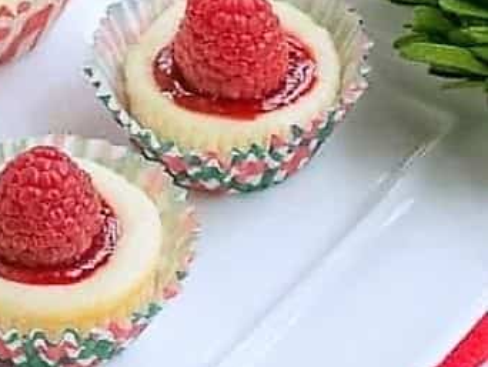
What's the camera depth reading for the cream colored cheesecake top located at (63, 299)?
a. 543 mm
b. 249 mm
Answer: a
